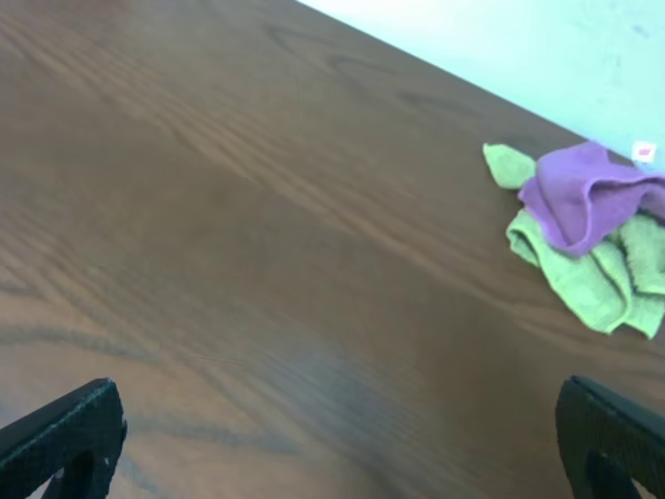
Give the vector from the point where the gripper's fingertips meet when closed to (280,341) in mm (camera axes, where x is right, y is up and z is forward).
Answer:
(-37, -31, 224)

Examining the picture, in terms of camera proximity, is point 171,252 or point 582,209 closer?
point 171,252

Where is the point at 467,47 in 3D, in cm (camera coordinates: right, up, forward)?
(18.2, 27.1, 60.0)

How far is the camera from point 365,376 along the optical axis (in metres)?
0.318

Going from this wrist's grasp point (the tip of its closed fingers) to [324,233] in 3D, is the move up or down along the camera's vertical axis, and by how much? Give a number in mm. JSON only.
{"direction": "up", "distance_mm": 48}

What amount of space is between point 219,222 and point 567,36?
479 mm

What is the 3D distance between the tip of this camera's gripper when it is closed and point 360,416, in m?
0.220

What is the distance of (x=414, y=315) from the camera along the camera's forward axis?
0.358 m

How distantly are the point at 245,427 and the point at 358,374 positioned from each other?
8.4cm

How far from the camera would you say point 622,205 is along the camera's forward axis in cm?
39.8

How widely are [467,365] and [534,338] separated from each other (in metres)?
0.072

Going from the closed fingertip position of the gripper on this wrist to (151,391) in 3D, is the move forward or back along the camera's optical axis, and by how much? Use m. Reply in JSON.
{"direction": "forward", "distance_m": 0.184}

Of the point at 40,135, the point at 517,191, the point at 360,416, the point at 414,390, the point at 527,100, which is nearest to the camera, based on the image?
the point at 360,416

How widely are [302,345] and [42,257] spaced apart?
7.66 inches

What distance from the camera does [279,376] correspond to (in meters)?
0.303

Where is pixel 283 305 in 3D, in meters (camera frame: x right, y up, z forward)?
(-0.037, -0.042, 0.336)

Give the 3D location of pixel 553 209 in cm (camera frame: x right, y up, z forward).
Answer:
(20.5, 3.6, 41.4)

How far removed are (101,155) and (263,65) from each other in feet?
0.739

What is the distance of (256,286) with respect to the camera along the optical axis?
341 mm

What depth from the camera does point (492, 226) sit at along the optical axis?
442 millimetres

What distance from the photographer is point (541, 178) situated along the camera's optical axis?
431mm

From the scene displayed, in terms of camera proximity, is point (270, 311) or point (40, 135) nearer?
point (270, 311)

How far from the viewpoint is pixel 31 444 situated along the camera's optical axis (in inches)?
2.69

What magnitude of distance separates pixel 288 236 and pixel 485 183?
23.4 cm

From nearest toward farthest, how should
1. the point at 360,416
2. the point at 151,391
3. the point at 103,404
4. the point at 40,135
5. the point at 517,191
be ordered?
the point at 103,404
the point at 151,391
the point at 360,416
the point at 40,135
the point at 517,191

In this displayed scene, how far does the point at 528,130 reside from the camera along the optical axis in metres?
0.567

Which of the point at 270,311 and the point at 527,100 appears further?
the point at 527,100
